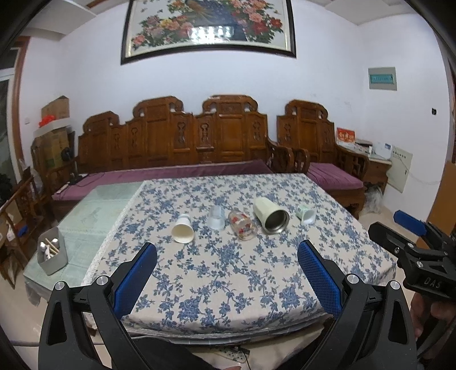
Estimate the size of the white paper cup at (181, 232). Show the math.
Real span ≈ 8.5 cm
Endpoints: (177, 217), (185, 243)
Apparent span = √((185 - 177)² + (243 - 217)²) = 27 px
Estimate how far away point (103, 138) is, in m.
1.45
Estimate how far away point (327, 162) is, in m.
1.67
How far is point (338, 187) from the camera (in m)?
1.16
